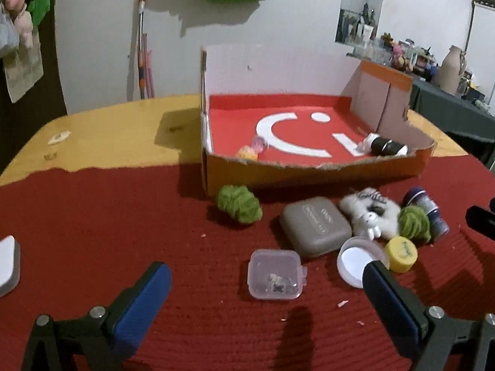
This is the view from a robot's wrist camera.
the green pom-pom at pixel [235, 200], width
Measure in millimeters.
Around 24 mm
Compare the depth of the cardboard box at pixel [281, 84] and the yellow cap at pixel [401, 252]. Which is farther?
The cardboard box
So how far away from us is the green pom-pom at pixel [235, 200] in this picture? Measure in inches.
Around 6.8 in
